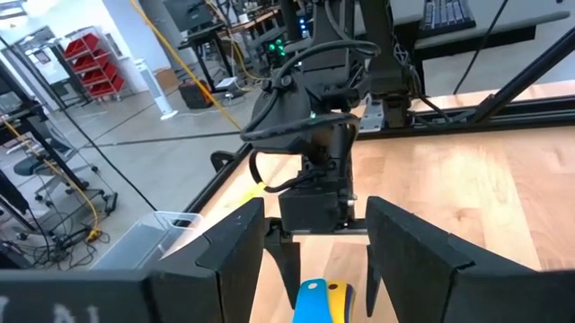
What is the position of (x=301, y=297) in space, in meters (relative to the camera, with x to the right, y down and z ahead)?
(0.012, 0.138, 0.301)

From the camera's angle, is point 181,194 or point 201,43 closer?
point 181,194

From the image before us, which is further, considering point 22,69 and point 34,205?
point 22,69

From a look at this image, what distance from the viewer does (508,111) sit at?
53.6 cm

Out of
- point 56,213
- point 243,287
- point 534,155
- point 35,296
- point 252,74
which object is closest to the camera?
point 35,296

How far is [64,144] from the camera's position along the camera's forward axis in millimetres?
2807

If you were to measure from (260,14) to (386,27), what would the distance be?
201.64 inches

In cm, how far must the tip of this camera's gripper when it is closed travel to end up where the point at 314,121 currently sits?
14.0

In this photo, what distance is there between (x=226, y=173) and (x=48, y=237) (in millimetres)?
2573

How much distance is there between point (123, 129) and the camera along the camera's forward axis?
4.851m

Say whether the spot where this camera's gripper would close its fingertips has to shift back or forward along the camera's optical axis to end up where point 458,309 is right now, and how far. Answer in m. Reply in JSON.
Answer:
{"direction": "back", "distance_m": 0.052}

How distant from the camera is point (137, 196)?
8.778 feet

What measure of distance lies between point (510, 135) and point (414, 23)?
1.676 ft

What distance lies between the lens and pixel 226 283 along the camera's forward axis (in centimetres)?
6.3

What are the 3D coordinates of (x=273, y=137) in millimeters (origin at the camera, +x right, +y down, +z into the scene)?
(-14, -23, 251)

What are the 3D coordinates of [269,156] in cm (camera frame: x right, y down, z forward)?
(-5.1, -1.9, 71.3)

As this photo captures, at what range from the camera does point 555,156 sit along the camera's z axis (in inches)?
17.07

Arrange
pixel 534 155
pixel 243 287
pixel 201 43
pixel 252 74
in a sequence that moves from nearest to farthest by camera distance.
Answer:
pixel 243 287 < pixel 534 155 < pixel 201 43 < pixel 252 74

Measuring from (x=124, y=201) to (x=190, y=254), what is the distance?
9.940 feet

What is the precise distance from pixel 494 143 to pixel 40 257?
292.9cm

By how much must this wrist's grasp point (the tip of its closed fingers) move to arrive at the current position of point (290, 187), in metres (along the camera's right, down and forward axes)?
(-0.009, 0.004, 0.173)

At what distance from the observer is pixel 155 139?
390.9cm

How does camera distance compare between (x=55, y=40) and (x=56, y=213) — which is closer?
(x=56, y=213)

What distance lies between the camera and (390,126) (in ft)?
2.017

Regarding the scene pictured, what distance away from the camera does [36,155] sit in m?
2.555

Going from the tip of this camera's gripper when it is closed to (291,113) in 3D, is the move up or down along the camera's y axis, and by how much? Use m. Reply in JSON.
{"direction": "up", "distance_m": 0.064}

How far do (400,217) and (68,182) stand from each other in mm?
3380
